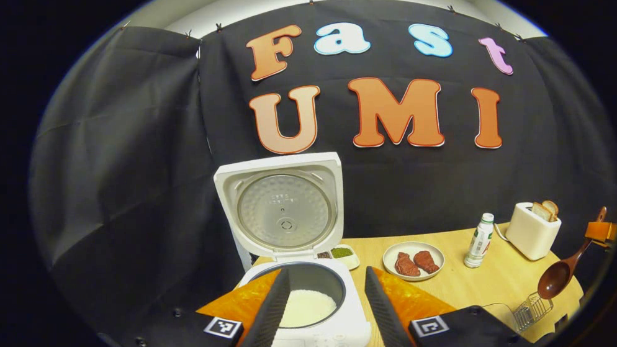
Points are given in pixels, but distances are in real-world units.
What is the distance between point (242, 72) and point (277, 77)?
22.4 centimetres

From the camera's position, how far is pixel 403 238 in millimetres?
678

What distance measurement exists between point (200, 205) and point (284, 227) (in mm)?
677

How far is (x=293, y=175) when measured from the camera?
0.357 meters

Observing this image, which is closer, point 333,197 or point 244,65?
point 333,197

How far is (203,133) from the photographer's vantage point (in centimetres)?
96.0

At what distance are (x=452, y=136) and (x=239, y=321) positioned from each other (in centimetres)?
84.1

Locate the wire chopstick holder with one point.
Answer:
[531,310]

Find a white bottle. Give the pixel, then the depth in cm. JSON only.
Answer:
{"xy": [479, 240], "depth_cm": 36.7}

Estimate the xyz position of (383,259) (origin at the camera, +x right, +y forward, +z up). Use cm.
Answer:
(23.2, 52.8, -30.1)

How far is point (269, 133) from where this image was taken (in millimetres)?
886

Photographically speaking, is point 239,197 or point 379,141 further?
point 379,141

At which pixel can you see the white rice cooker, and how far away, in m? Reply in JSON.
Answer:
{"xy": [324, 338], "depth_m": 0.184}

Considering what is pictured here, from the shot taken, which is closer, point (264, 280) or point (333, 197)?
point (264, 280)

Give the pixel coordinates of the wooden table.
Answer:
(486,282)

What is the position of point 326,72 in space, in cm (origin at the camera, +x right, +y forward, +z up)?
(6.2, 71.4, 46.8)

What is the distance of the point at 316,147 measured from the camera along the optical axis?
807mm

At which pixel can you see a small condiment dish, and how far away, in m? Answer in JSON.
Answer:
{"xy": [341, 253], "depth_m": 0.631}

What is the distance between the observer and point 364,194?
2.456 ft

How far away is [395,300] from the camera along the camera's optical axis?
80 millimetres

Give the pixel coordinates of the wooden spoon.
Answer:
[555,278]

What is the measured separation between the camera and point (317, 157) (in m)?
0.345

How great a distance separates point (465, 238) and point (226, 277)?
122.9 cm
